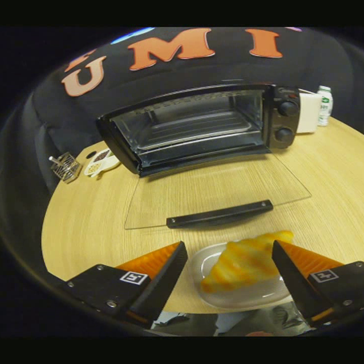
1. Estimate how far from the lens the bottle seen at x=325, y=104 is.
Around 31.5 cm.
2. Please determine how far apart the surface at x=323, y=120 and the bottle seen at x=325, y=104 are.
Around 7.4 cm.
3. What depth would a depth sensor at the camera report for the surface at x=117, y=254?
Around 26.8 cm.
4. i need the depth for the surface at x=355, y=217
Around 16.0 cm.
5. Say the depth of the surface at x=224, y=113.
Around 45.1 cm.
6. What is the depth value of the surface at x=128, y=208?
Around 34.4 cm.
